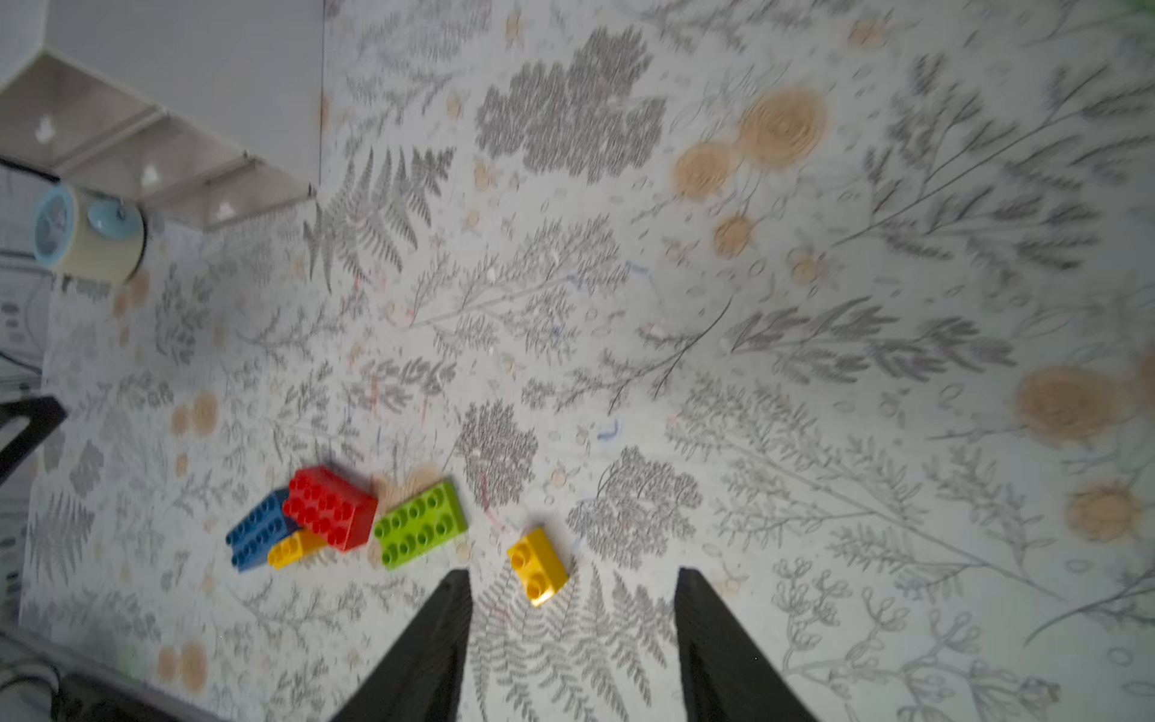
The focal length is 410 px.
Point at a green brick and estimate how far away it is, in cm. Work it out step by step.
Pixel: (427, 520)
Endpoints: (406, 502), (432, 548)
Apparent span = √((432 - 406)² + (548 - 502)²) = 53 px
Real span ≈ 3.2 cm
Depth = focal length × real span / apparent span = 410 × 3.2 / 53 = 24.8 cm
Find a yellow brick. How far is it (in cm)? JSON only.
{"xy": [535, 560], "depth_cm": 21.7}
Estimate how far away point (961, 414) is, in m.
0.170
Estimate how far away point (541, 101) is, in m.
0.260
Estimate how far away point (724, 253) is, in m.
0.211
